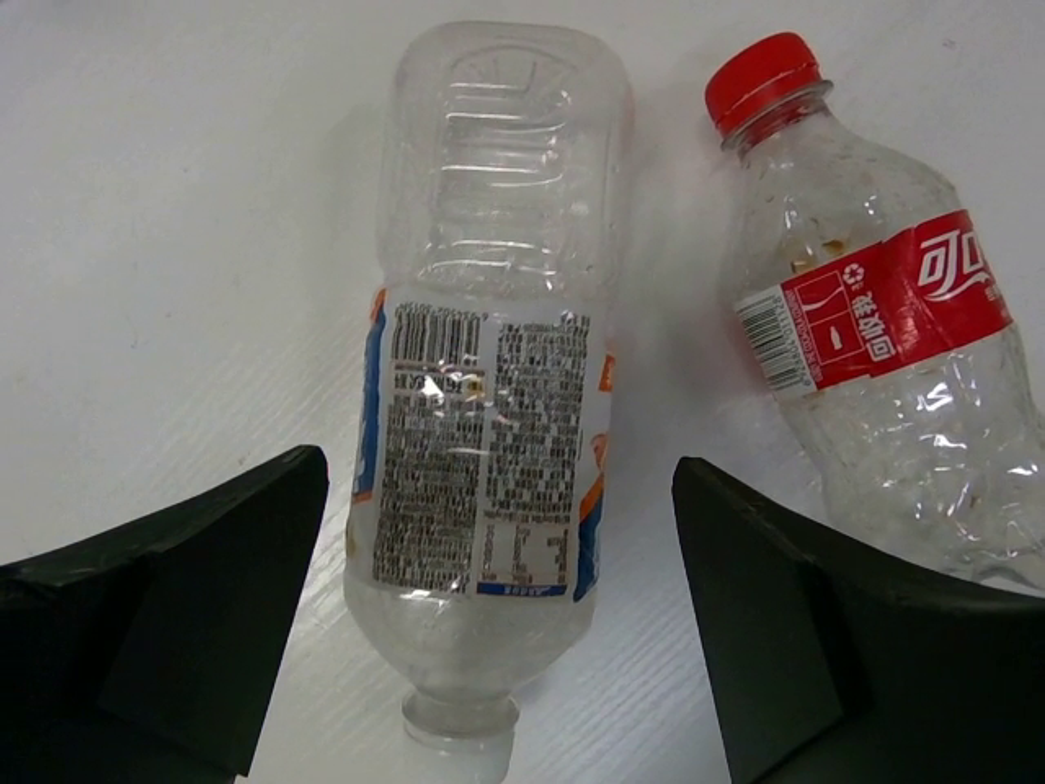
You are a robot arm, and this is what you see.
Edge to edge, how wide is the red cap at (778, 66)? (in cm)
1.7 cm

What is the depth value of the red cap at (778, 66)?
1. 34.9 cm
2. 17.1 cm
2

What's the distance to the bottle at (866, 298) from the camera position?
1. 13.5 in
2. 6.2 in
2

